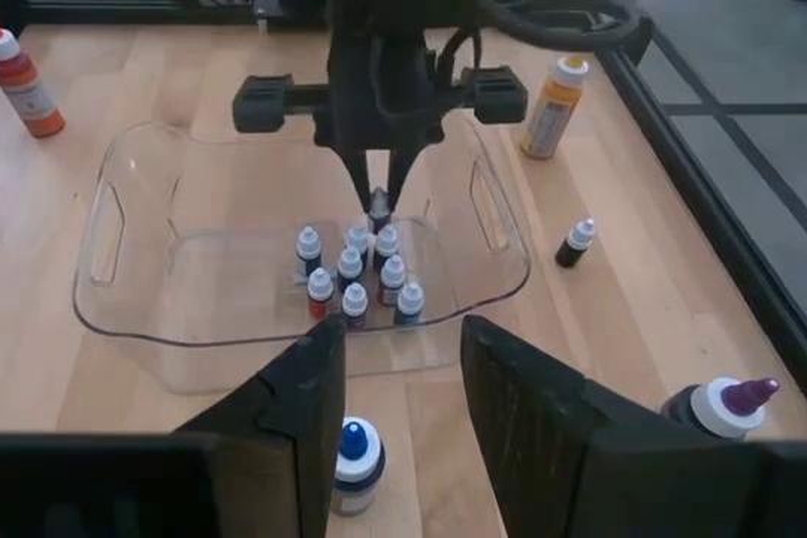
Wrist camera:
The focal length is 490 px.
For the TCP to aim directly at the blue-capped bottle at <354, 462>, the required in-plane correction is 1.1 cm left and 11.2 cm down.
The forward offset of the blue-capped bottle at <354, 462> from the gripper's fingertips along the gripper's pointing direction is 8.9 cm.
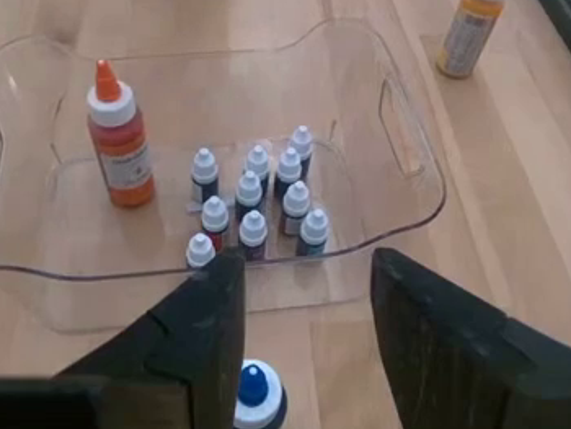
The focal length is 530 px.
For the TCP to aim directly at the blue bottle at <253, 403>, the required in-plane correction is 1.1 cm left and 10.9 cm down.
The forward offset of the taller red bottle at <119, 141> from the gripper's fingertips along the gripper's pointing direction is 22.9 cm.
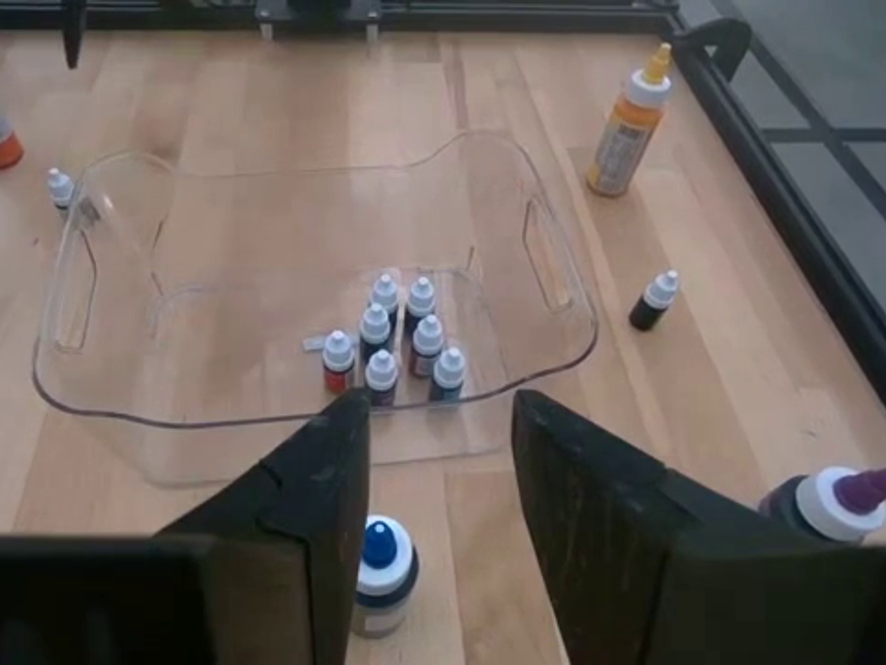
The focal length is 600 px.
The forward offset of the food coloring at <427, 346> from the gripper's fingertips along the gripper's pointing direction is 23.6 cm.
